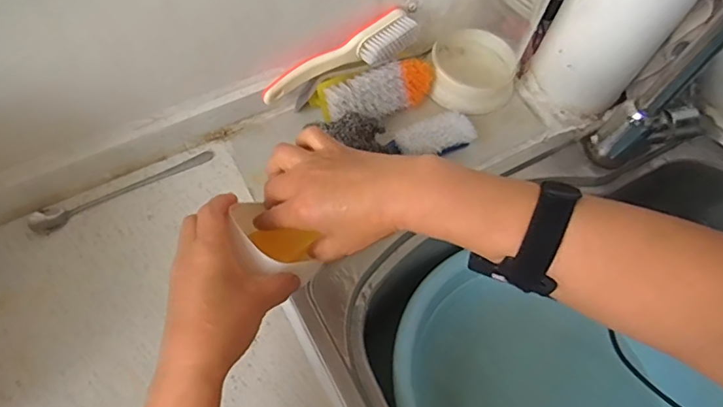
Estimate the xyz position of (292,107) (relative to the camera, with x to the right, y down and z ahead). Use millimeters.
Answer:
(-84, -116, 604)

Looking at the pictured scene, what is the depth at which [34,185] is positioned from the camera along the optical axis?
19.68 inches

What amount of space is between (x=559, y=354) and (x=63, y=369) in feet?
1.729

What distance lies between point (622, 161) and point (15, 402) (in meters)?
0.672

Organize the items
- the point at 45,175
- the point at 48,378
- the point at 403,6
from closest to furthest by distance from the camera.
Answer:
the point at 48,378 → the point at 45,175 → the point at 403,6

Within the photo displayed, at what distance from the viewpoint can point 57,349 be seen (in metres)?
0.457

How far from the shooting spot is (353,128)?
529mm

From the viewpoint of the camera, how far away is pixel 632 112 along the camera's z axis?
55.5 centimetres

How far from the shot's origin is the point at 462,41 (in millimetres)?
652

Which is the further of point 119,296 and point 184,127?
point 184,127

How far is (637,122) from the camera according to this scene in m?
0.554

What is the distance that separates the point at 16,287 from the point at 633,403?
65.5cm

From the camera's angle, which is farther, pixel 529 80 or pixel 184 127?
pixel 529 80

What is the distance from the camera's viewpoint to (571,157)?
622mm

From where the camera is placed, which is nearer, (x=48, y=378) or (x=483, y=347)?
(x=48, y=378)

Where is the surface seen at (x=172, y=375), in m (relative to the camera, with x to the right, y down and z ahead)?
(-0.114, 0.103, 0.308)

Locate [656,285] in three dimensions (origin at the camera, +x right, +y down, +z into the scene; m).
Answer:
(0.164, 0.044, 0.313)

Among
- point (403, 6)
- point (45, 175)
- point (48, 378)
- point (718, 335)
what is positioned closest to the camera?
point (718, 335)

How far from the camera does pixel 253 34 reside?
0.514 meters

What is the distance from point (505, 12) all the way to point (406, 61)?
15.2 cm

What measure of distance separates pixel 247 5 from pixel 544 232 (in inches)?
13.28

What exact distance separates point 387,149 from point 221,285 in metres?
0.284

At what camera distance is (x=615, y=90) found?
0.606 meters
